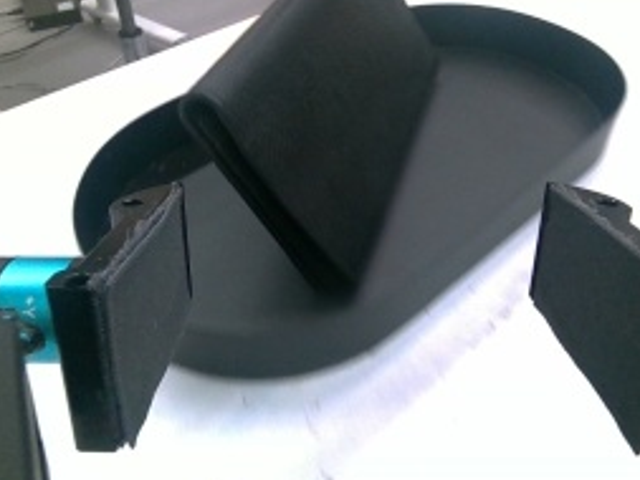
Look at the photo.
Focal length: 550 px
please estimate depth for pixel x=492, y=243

22.7 cm.

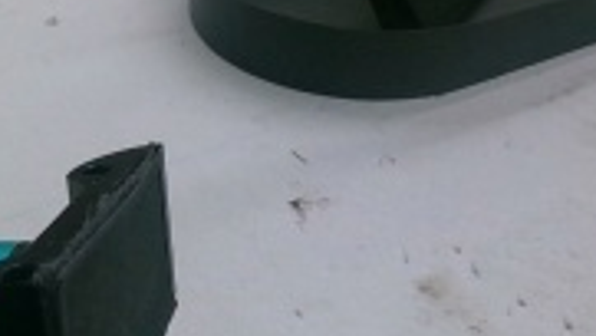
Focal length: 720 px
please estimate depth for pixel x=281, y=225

22.2 cm.

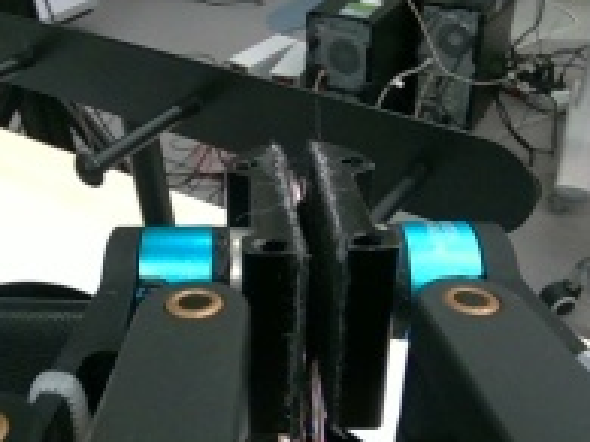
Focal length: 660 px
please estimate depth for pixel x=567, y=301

122.0 cm.

